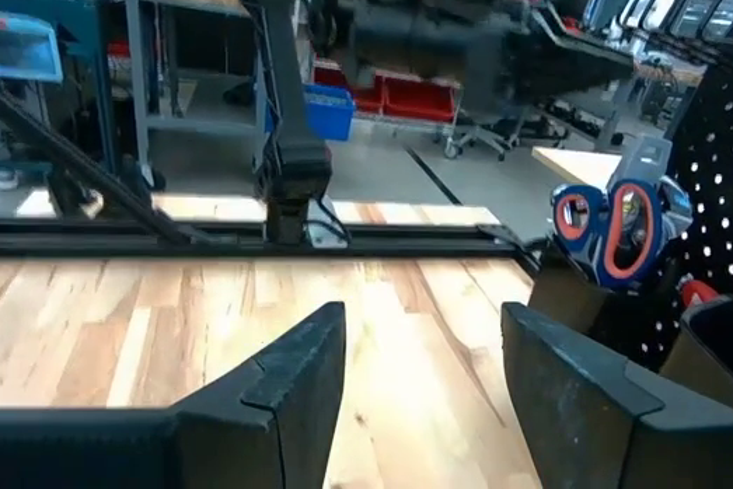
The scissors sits thirty-three centimetres from the gripper's fingertips.
